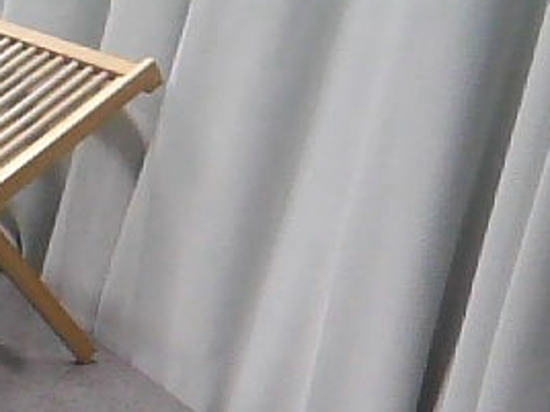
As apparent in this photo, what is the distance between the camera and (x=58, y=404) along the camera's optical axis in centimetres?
79.9

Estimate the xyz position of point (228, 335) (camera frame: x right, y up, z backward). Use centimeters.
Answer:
(-3.9, -11.0, -84.8)

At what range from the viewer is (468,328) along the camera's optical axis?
0.646 m

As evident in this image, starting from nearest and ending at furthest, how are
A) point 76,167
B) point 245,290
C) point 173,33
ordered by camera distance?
1. point 245,290
2. point 173,33
3. point 76,167

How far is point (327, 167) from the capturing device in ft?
2.604

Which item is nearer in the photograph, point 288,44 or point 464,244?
point 464,244

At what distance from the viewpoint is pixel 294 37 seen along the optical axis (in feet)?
2.641

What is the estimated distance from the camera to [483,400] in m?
0.629

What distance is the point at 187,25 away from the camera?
863 mm

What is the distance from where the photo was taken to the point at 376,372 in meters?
0.709

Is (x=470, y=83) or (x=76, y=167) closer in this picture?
(x=470, y=83)

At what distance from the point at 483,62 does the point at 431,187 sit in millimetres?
90

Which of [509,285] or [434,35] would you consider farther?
[434,35]

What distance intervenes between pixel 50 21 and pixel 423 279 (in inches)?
21.21

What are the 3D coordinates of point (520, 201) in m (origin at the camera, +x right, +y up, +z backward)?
(0.150, 0.002, -0.620)

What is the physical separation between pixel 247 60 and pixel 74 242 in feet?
0.922

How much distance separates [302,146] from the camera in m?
0.823

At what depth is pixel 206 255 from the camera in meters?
0.848

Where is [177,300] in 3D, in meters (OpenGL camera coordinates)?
(-0.085, -0.082, -0.871)

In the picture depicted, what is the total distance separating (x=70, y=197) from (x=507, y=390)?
51.2 centimetres

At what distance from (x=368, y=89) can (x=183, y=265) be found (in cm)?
23.6

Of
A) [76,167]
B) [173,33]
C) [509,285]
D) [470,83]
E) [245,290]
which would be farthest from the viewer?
[76,167]

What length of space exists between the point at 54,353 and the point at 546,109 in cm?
50.1
